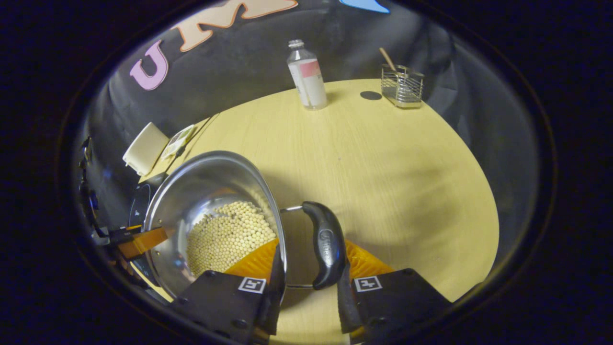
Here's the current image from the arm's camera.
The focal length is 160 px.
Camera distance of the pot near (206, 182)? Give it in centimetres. 20.8 cm.
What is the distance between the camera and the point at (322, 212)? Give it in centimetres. 11.6 cm.
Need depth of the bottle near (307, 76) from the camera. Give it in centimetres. 24.2 cm.
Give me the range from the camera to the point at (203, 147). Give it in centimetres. 35.5 cm.
